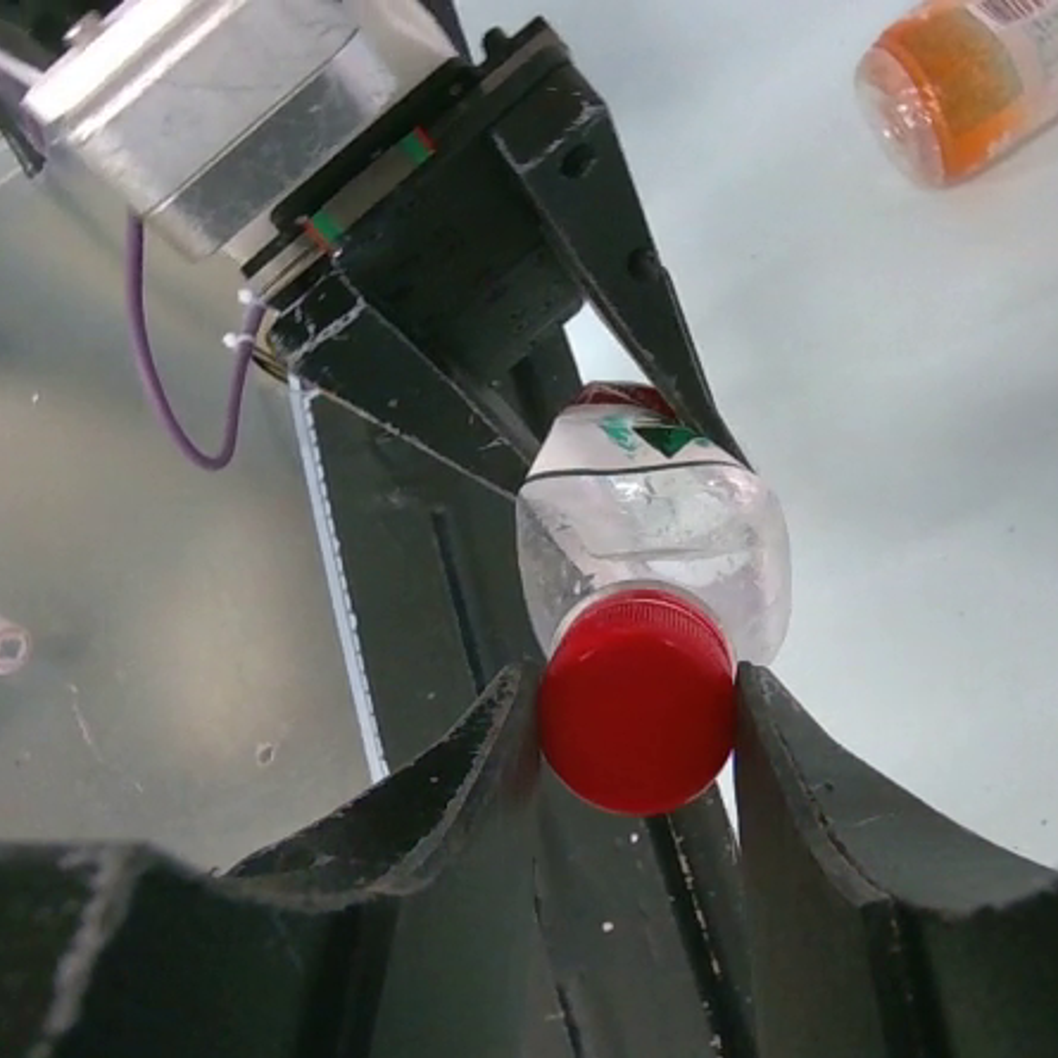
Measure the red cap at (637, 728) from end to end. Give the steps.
Physical size ≈ 3.4 cm
Opposite edges: (637, 590), (637, 814)
Apparent size = 814 − 590 = 224 px
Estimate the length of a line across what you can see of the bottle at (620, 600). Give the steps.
Physical size ≈ 6.2 cm
Opposite edges: (528, 605), (790, 591)
Apparent size = √((790 − 528)² + (605 − 591)²) = 262 px
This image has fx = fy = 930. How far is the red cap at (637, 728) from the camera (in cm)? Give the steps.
Depth = focal length × physical size / apparent size = 930 × 3.4 / 224 = 14.1 cm
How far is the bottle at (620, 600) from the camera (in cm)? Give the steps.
Depth = focal length × physical size / apparent size = 930 × 6.2 / 262 = 22.0 cm
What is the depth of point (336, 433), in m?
0.49
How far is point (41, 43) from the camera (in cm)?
23.3
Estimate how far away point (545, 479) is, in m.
0.22
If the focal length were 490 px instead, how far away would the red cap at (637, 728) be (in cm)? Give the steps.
Depth = focal length × physical size / apparent size = 490 × 3.4 / 224 = 7.4 cm
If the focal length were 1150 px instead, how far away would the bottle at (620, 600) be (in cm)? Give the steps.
Depth = focal length × physical size / apparent size = 1150 × 6.2 / 262 = 27.2 cm
